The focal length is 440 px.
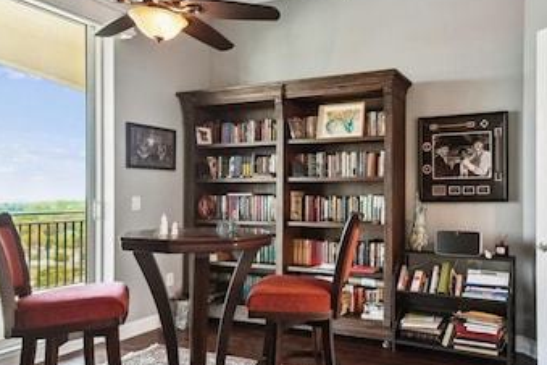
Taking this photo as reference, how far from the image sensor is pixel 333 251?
3.57 meters

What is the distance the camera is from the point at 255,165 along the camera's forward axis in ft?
13.4

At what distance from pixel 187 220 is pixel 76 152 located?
1069 mm

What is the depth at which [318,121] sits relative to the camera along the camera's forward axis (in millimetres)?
3699

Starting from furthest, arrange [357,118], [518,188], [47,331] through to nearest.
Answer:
[357,118], [518,188], [47,331]

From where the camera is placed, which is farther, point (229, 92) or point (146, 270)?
point (229, 92)

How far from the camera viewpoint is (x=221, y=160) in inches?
169

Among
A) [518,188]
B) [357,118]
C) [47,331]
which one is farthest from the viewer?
[357,118]

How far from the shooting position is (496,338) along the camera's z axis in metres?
2.68

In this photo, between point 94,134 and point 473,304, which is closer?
point 473,304

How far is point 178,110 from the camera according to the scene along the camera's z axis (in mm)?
4238

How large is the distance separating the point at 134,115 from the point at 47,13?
2.89 feet

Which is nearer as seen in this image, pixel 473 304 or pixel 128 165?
pixel 473 304

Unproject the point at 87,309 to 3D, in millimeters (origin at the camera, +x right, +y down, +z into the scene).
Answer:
(-752, 535, 2014)

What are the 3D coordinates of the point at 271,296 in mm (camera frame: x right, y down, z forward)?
(9, 523, 2041)

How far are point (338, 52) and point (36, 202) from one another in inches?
101

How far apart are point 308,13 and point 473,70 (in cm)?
160

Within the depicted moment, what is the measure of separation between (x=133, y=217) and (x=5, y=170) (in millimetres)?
906

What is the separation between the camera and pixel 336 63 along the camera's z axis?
384cm

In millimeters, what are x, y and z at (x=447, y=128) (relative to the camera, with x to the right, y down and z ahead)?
(1362, -421, 3231)

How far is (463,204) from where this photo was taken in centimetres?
318

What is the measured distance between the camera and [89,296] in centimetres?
205

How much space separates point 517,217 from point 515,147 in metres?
0.51
